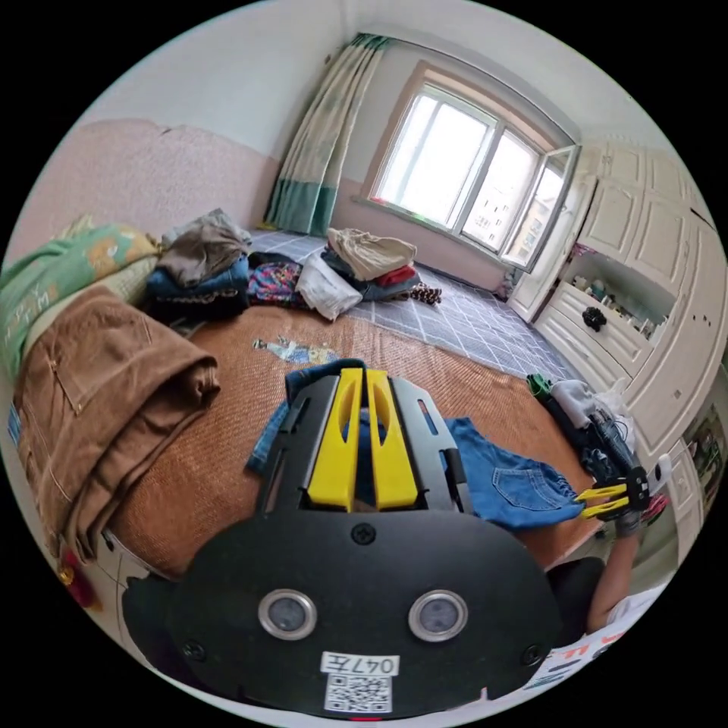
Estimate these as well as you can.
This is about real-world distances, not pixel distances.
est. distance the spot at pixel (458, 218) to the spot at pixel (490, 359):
3.3 m.
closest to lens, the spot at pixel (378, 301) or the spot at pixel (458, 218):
The spot at pixel (378, 301).
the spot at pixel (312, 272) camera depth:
1.1 m.
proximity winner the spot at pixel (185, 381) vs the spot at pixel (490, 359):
The spot at pixel (185, 381).
